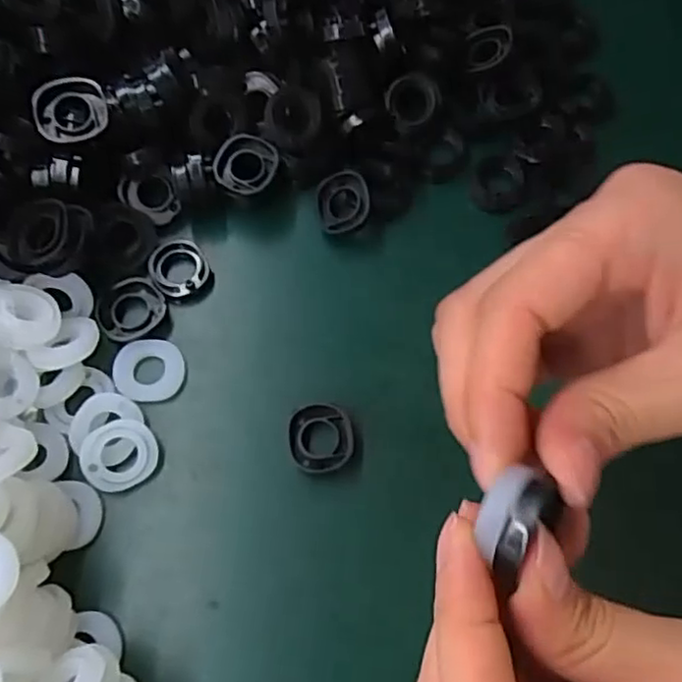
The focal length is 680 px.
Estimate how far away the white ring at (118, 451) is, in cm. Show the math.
Endpoints: (78, 454), (159, 454)
Real size: about 3.0 cm
Size in pixels = 159 - 78 = 81 px
Depth = focal length * real size / size in pixels = 680 * 3.0 / 81 = 25.2 cm
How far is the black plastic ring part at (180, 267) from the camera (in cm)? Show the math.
Endpoints: (160, 244), (196, 298)
Real size: about 2.7 cm
Size in pixels = sqrt((196 - 160)^2 + (298 - 244)^2) = 65 px
Depth = focal length * real size / size in pixels = 680 * 2.7 / 65 = 28.2 cm
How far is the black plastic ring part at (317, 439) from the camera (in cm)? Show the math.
Endpoints: (321, 403), (321, 475)
Real size: about 2.7 cm
Size in pixels = 475 - 403 = 72 px
Depth = focal length * real size / size in pixels = 680 * 2.7 / 72 = 25.5 cm
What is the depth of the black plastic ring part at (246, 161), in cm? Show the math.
Endpoints: (212, 165), (279, 165)
Real size: about 2.8 cm
Size in pixels = 279 - 212 = 67 px
Depth = focal length * real size / size in pixels = 680 * 2.8 / 67 = 28.4 cm
